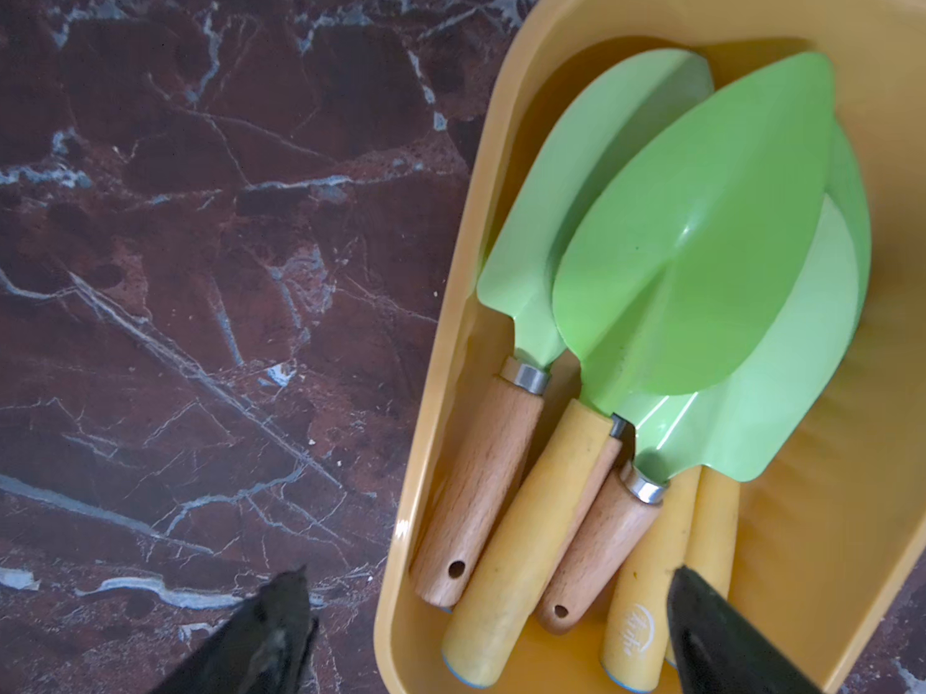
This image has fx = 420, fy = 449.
Lateral shift needed to align the end effector with the shovel located at <655, 84>? Right: 5.0 centimeters.
How far does the hand need to go straight ahead to be even with the shovel located at <655, 84>? About 8.0 centimeters.
What direction, left or right, puts the gripper in line with the yellow handle located at <639, 630>? Right.
Along the line the hand is pointing, how far ahead of the fingertips does the yellow handle located at <639, 630> lie? About 4.2 centimeters.
